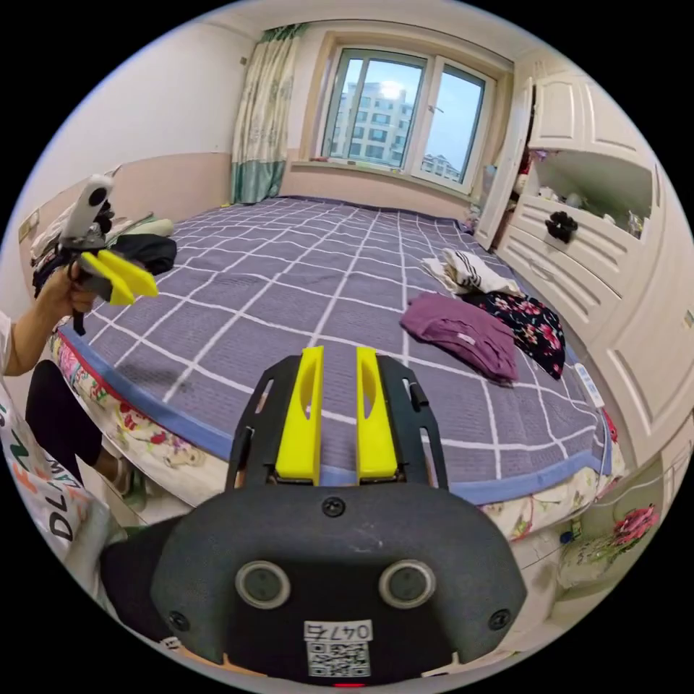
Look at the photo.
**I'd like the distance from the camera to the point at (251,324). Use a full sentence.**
The point at (251,324) has a depth from the camera of 0.394 meters.

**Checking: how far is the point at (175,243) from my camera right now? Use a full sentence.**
Measured from the camera, the point at (175,243) is 0.615 meters away.

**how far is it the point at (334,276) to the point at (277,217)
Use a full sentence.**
distance from the point at (334,276) to the point at (277,217) is roughly 0.867 meters

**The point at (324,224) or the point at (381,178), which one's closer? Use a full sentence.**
Of the point at (381,178) and the point at (324,224), nearest the camera position is the point at (324,224).

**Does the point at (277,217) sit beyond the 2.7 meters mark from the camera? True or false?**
false

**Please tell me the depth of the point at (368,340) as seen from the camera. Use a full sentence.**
The z-distance from the camera to the point at (368,340) is 0.411 meters.

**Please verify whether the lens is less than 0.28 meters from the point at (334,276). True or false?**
false

